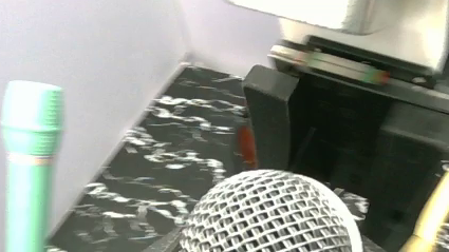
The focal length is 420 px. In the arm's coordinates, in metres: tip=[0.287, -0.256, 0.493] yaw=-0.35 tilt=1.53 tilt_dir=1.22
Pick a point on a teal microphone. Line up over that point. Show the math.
Teal microphone: at (32, 104)
Spot straight below the gripper: (267, 238)
Offset right in the image ≈ -0.210 m
Offset up in the image ≈ 0.194 m
Image right, in the arm's axes = (cos(yaw), sin(yaw)) = (cos(-0.35), sin(-0.35)) = (0.939, -0.343)
Image up, in the arm's axes = (-sin(yaw), cos(yaw)) = (0.343, 0.939)
Move = offset right × image right + offset up × image up = -0.210 × (0.939, -0.343) + 0.194 × (0.343, 0.939) = (-0.131, 0.254) m
Target = tip + move = (0.287, -0.256) + (-0.131, 0.254) = (0.156, -0.002) m
Length of the move = √((-0.131)² + 0.254²) = 0.286 m
Already lined up (within 0.02 m)? 0.286 ≥ 0.02, so no
